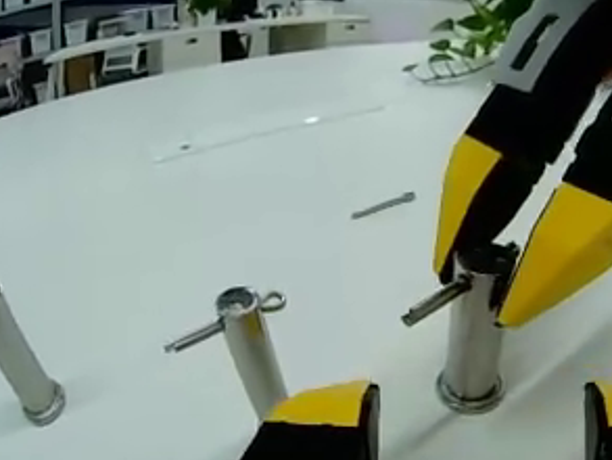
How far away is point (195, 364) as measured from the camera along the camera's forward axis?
190 mm

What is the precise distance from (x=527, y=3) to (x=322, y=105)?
41.3 cm

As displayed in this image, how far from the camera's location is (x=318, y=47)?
3.13 m

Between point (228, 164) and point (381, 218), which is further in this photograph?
point (228, 164)

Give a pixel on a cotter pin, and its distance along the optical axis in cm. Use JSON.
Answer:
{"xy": [220, 320], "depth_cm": 12.1}

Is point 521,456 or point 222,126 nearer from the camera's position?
point 521,456

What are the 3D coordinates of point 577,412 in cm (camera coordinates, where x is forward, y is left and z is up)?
(13.5, -9.6, -7.4)

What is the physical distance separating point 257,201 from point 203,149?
0.491 ft

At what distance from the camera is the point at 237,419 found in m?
0.16

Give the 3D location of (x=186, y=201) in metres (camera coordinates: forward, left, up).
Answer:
(0.336, 0.094, 0.019)

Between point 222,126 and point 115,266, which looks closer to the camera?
point 115,266

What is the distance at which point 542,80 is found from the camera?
0.12 m

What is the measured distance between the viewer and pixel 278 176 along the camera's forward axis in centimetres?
36.3

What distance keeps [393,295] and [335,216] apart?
0.09 meters

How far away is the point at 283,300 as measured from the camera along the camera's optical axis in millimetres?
130

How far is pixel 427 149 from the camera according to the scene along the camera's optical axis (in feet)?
1.30

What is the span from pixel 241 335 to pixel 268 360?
1.4 centimetres

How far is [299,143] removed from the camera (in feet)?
1.43
